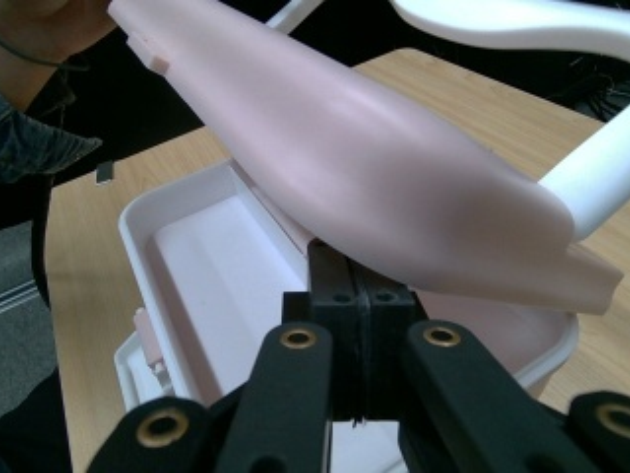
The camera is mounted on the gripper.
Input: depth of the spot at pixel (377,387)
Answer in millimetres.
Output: Around 79mm.
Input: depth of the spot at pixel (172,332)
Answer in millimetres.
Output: Around 208mm.
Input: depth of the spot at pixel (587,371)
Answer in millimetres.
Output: Around 287mm.
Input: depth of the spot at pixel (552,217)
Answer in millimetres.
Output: Around 91mm.
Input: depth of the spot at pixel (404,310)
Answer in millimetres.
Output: Around 78mm.
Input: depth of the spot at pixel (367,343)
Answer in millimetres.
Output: Around 78mm.
